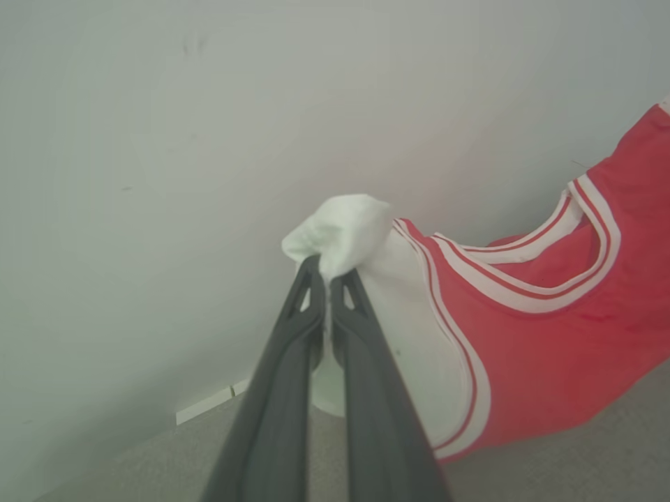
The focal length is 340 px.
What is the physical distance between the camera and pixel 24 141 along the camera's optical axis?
0.27 metres

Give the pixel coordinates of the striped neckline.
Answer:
(525,278)

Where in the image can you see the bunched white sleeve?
[345,230]

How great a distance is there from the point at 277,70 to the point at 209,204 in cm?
14.8

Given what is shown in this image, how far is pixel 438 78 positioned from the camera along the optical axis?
0.34 meters

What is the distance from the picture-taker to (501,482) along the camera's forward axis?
0.22 metres

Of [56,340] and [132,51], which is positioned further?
[56,340]

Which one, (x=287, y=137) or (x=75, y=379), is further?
(x=75, y=379)

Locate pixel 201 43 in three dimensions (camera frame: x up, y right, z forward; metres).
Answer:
(0.170, -0.110, 0.271)

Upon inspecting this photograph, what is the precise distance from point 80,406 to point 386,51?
57.0 cm

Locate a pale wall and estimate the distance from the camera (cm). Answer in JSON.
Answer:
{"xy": [107, 140], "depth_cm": 29.2}

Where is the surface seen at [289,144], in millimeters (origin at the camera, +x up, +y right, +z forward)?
(107, -47, 340)

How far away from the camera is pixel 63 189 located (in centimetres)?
30.4

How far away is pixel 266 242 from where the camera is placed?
1.308ft

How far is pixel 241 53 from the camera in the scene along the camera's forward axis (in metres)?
0.28

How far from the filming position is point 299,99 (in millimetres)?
317

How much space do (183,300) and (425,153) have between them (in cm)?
33.5

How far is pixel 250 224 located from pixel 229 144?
0.09 meters

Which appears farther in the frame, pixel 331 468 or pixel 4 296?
pixel 4 296

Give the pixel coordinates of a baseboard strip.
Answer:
[211, 401]

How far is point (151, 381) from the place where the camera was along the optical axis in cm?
47.5
